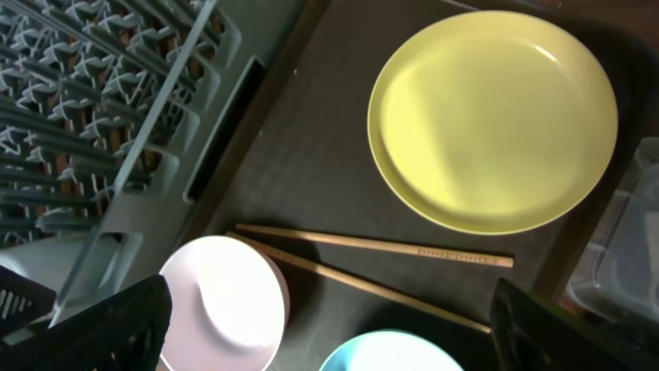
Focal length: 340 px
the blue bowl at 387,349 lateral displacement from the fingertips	4.8 cm right
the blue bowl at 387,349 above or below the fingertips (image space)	below
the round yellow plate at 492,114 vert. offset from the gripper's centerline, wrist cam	0.7 cm up
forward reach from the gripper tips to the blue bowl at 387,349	11.5 cm
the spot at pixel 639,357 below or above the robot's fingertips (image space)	below
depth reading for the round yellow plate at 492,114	28.5 cm
